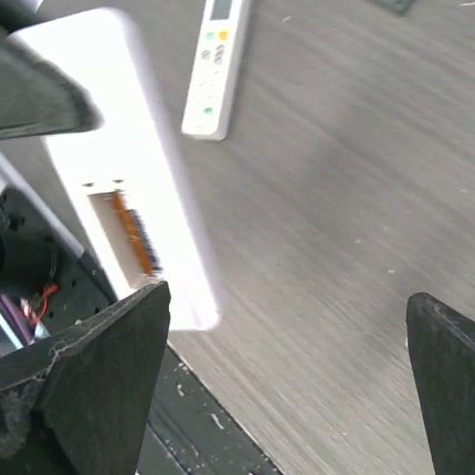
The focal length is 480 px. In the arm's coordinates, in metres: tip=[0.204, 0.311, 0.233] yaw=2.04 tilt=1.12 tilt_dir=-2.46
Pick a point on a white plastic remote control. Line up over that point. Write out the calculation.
White plastic remote control: at (225, 17)
Where the gripper would land: (407, 322)
Error right in the picture: about -0.142 m
Error up in the picture: about 0.265 m
Picture right, in the arm's axes = (cos(yaw), sin(yaw)) = (cos(2.04), sin(2.04)) = (-0.452, 0.892)
Picture up, in the arm's axes = (-sin(yaw), cos(yaw)) = (-0.892, -0.452)
Move = error right * picture right + error up * picture up = -0.142 * (-0.452, 0.892) + 0.265 * (-0.892, -0.452) = (-0.172, -0.246) m
Goal = tip + move = (0.204, 0.311) + (-0.172, -0.246) = (0.032, 0.065) m
Length of the move = sqrt((-0.172)^2 + (-0.246)^2) = 0.300 m
Lined up before the move (within 0.02 m)? 0.300 >= 0.02, so no
